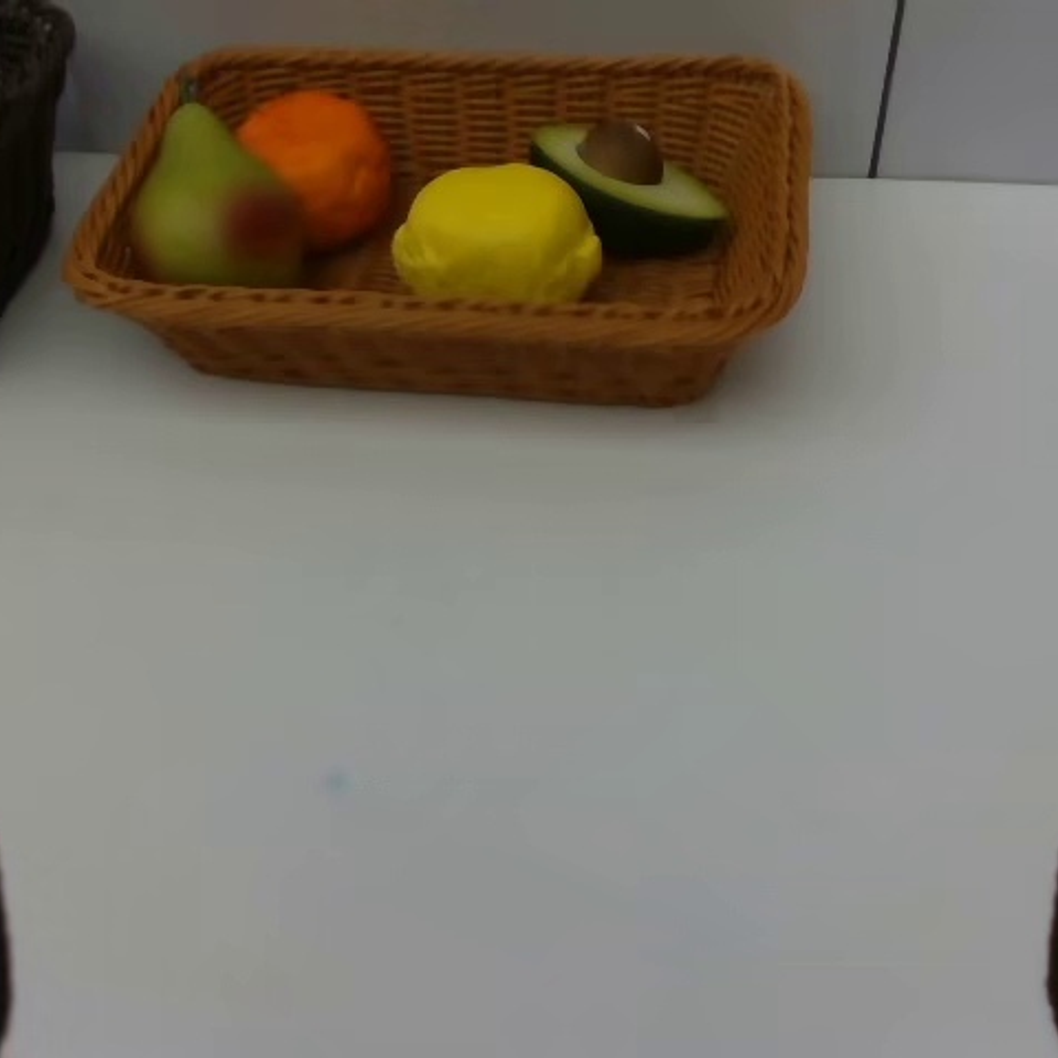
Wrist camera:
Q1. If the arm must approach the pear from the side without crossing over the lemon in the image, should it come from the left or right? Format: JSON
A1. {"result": "left"}

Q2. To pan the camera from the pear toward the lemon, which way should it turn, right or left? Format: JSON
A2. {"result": "right"}

